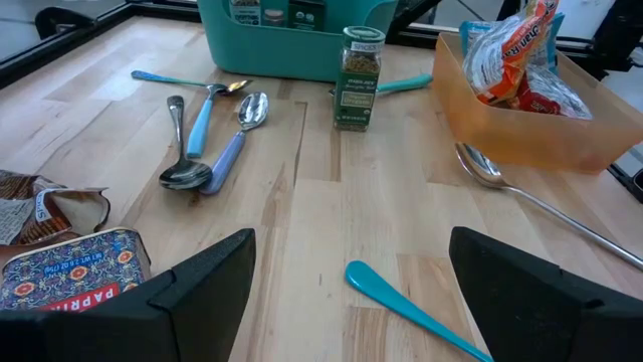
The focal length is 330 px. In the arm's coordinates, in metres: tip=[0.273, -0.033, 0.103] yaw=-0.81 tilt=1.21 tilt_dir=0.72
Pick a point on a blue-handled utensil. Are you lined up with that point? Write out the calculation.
Blue-handled utensil: at (253, 110)
Going straight down, the gripper lands: below the image
Gap right in the image ≈ -0.085 m
Gap up in the image ≈ 0.272 m
Image right, in the arm's axes = (cos(yaw), sin(yaw)) = (cos(-0.81), sin(-0.81)) = (0.689, -0.724)
Image up, in the arm's axes = (-sin(yaw), cos(yaw)) = (0.724, 0.689)
Move = gap right · image right + gap up · image up = -0.085 · (0.689, -0.724) + 0.272 · (0.724, 0.689) = (0.138, 0.249) m
New position = tip + move = (0.273, -0.033) + (0.138, 0.249) = (0.411, 0.216) m
Distance to move = √(0.138² + 0.249²) = 0.285 m
Lined up (within 0.02 m)? 0.285 ≥ 0.02, so no
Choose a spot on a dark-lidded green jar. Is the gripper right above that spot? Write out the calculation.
Dark-lidded green jar: at (356, 86)
Going straight down, the gripper lands: below the image
Gap right in the image ≈ 0.029 m
Gap up in the image ≈ 0.267 m
Image right, in the arm's axes = (cos(yaw), sin(yaw)) = (cos(-0.81), sin(-0.81)) = (0.689, -0.724)
Image up, in the arm's axes = (-sin(yaw), cos(yaw)) = (0.724, 0.689)
Move = gap right · image right + gap up · image up = 0.029 · (0.689, -0.724) + 0.267 · (0.724, 0.689) = (0.213, 0.163) m
New position = tip + move = (0.273, -0.033) + (0.213, 0.163) = (0.486, 0.130) m
Distance to move = √(0.213² + 0.163²) = 0.268 m
Lined up (within 0.02 m)? 0.268 ≥ 0.02, so no
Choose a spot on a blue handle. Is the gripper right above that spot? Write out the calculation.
Blue handle: at (222, 167)
Going straight down, the gripper lands: below the image
Gap right in the image ≈ -0.097 m
Gap up in the image ≈ 0.171 m
Image right, in the arm's axes = (cos(yaw), sin(yaw)) = (cos(-0.81), sin(-0.81)) = (0.689, -0.724)
Image up, in the arm's axes = (-sin(yaw), cos(yaw)) = (0.724, 0.689)
Move = gap right · image right + gap up · image up = -0.097 · (0.689, -0.724) + 0.171 · (0.724, 0.689) = (0.057, 0.188) m
New position = tip + move = (0.273, -0.033) + (0.057, 0.188) = (0.330, 0.155) m
Distance to move = √(0.057² + 0.188²) = 0.196 m
Lined up (within 0.02 m)? 0.196 ≥ 0.02, so no
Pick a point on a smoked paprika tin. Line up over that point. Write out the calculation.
Smoked paprika tin: at (67, 276)
Going straight down, the gripper lands: below the image
Gap right in the image ≈ -0.140 m
Gap up in the image ≈ 0.026 m
Image right, in the arm's axes = (cos(yaw), sin(yaw)) = (cos(-0.81), sin(-0.81)) = (0.689, -0.724)
Image up, in the arm's axes = (-sin(yaw), cos(yaw)) = (0.724, 0.689)
Move = gap right · image right + gap up · image up = -0.140 · (0.689, -0.724) + 0.026 · (0.724, 0.689) = (-0.078, 0.119) m
New position = tip + move = (0.273, -0.033) + (-0.078, 0.119) = (0.195, 0.086) m
Distance to move = √((-0.078)² + 0.119²) = 0.142 m
Lined up before the move (within 0.02 m)? 0.142 ≥ 0.02, so no
